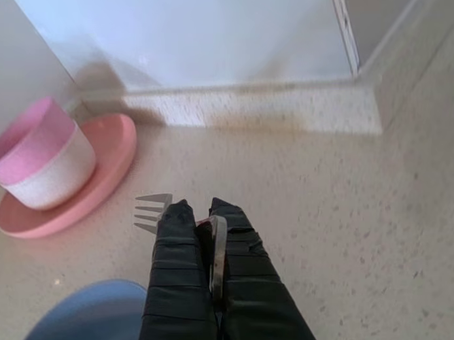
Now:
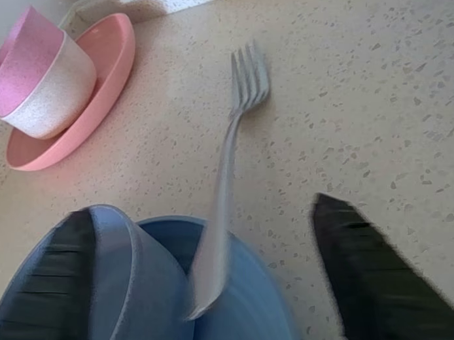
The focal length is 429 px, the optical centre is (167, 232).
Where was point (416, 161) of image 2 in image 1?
[358, 306]
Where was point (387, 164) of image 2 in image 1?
[337, 304]
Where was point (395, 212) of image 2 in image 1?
out of view
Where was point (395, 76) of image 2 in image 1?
[347, 236]
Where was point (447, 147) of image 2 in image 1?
[380, 301]
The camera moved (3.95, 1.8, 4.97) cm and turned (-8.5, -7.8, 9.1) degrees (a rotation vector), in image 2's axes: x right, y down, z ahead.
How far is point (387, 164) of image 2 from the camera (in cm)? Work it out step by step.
Match in image 1: (337, 304)
Lens distortion: small
Without the rotation = (337, 304) rotated by (8.5, 7.8, -9.1) degrees = (412, 208)
Disparity in y = 208 - 164 = 44 px
Pixels from centre = 208 - 232 = -24 px
Depth = (focal length * move down - pixels from centre * move ahead) / disparity = (429 * 1.8 - (-24) * 4.97) / 44 = (772.2 - (-119.28)) / 44 = 891.48 / 44 = 20.3 cm
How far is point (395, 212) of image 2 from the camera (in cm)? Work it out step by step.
Match in image 1: out of view, so can't triangulate
Depth ≈ 18.0 cm
